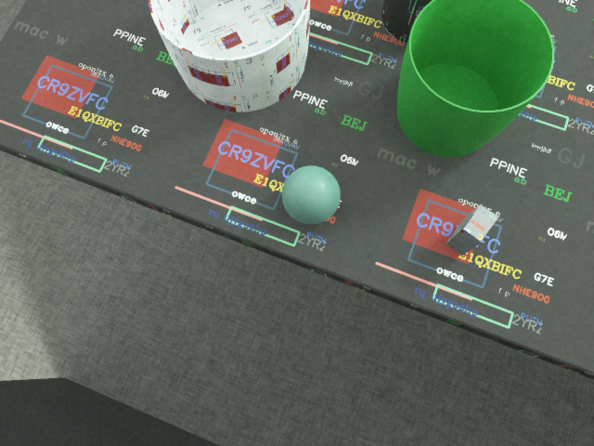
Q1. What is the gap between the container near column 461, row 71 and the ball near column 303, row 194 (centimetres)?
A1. 9.3

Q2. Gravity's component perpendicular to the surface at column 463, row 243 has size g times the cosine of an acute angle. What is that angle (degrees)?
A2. 90

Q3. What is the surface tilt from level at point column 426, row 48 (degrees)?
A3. 85

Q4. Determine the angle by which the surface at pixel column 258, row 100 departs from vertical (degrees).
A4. 3

